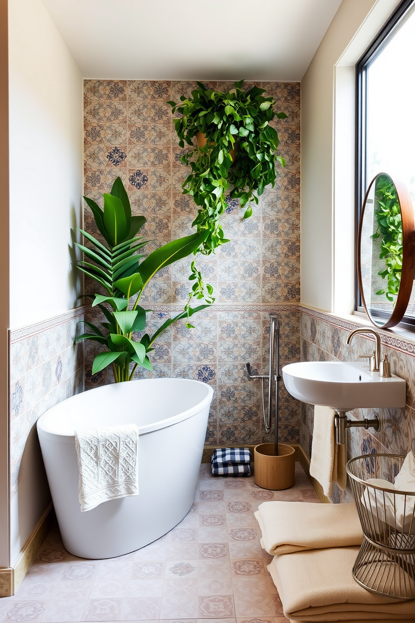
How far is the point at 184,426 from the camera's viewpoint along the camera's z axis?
2.28 metres

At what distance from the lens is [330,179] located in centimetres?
253

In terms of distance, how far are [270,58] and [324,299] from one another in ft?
5.09

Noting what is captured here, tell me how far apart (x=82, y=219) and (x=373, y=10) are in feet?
6.81

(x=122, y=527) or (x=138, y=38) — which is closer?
(x=122, y=527)

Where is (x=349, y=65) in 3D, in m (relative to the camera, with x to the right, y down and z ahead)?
(0.75, -1.30, 2.43)

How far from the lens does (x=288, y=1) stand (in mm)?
2281

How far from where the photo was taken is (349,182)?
248 cm

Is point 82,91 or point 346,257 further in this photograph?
point 82,91

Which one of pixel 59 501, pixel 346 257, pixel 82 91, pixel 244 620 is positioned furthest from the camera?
pixel 82 91

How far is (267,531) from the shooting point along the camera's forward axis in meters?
1.95

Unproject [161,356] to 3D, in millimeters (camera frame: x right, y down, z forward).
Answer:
(-319, 317, 3230)

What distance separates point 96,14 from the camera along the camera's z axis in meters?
2.41

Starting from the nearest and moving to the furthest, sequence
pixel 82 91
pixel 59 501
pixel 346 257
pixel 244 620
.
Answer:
pixel 244 620
pixel 59 501
pixel 346 257
pixel 82 91

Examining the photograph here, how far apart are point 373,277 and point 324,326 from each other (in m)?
0.66

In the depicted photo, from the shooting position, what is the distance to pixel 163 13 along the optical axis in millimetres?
2375

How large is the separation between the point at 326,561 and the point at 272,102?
2.58m

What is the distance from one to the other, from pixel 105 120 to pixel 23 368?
1935 millimetres

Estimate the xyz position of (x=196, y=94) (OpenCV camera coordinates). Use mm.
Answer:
(-72, -1366, 2896)

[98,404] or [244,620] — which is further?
[98,404]

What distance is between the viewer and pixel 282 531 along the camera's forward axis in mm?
1904

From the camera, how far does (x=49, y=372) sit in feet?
7.82

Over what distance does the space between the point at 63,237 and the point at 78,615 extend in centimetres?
187
